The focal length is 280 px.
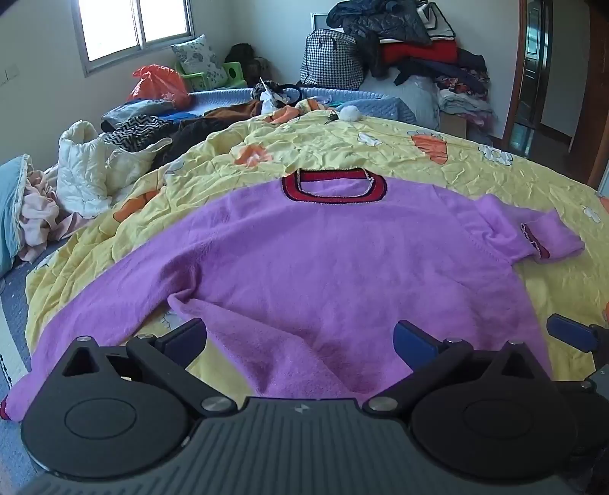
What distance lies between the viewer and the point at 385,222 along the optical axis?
15.79 inches

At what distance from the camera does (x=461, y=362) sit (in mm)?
77

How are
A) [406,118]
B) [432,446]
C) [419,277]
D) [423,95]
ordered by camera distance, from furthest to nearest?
[423,95]
[406,118]
[419,277]
[432,446]

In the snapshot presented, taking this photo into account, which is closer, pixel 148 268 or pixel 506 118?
pixel 148 268

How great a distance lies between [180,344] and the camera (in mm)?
110

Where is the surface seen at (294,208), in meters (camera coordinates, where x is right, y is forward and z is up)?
(-0.010, 0.432, 0.075)

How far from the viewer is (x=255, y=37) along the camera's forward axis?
7.275 feet

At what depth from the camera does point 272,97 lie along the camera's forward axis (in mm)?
804

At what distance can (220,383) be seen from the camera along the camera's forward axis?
0.849ft

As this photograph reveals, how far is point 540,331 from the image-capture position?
0.250 metres

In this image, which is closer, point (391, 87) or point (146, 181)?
point (146, 181)

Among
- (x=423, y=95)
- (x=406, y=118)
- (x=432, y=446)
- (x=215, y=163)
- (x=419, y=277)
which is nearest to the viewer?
(x=432, y=446)

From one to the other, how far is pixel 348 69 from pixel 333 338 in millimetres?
1888

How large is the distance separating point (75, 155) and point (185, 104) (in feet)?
2.940

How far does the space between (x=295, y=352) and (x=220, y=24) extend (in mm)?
3071

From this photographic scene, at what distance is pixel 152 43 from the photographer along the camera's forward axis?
156.0cm

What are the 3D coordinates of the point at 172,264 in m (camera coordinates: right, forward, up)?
(-0.166, 0.345, -0.010)

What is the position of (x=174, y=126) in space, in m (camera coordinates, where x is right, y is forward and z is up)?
(-0.447, 0.869, 0.463)

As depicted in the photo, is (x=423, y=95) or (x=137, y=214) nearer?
(x=137, y=214)

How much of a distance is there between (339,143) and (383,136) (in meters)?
0.128

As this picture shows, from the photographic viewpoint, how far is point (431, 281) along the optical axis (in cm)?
32.3

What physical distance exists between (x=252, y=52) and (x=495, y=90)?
7.469 feet

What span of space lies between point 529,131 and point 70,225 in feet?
13.551
